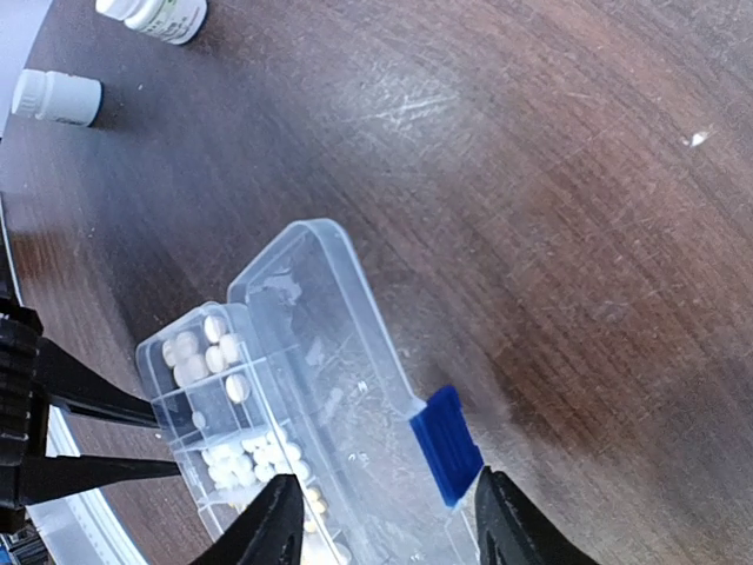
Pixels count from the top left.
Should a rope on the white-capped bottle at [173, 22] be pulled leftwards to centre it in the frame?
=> no
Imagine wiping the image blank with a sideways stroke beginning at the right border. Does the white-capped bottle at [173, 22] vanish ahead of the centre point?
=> no
